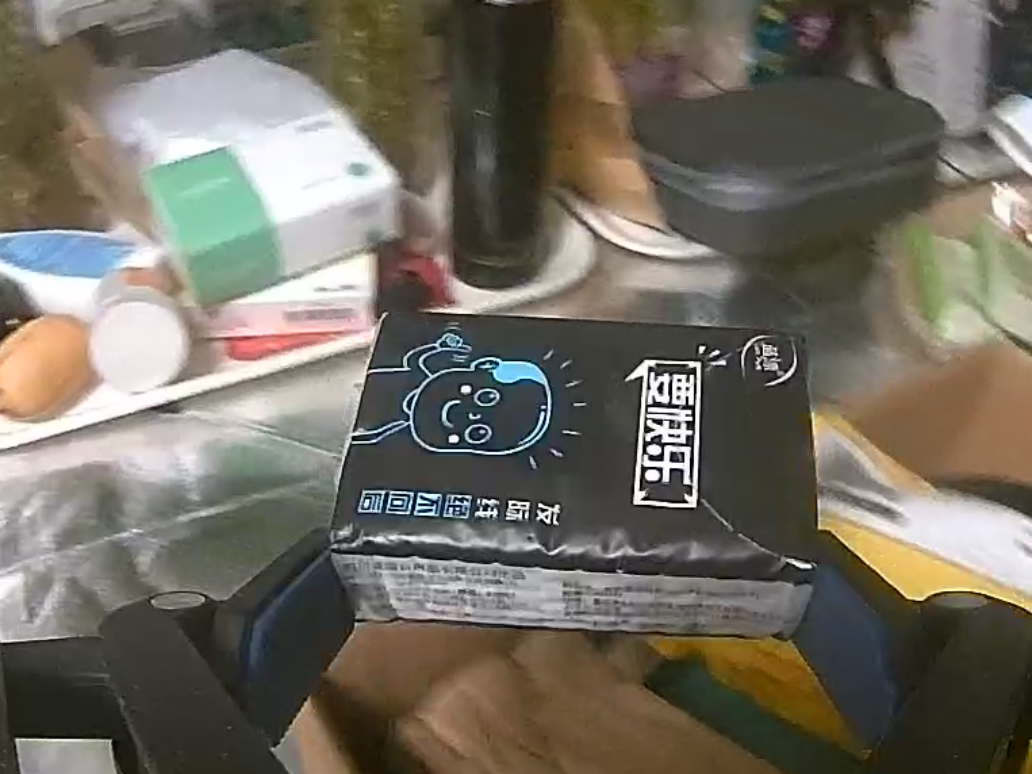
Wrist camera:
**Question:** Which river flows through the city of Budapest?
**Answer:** The Danube flows through Budapest.

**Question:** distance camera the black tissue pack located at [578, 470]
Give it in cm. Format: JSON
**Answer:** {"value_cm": 13.8}

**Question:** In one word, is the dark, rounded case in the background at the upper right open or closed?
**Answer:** Closed

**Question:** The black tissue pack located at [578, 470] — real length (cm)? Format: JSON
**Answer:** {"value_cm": 6.7}

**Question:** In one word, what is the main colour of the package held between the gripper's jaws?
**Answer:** Black

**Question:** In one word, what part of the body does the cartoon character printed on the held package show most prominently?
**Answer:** Face

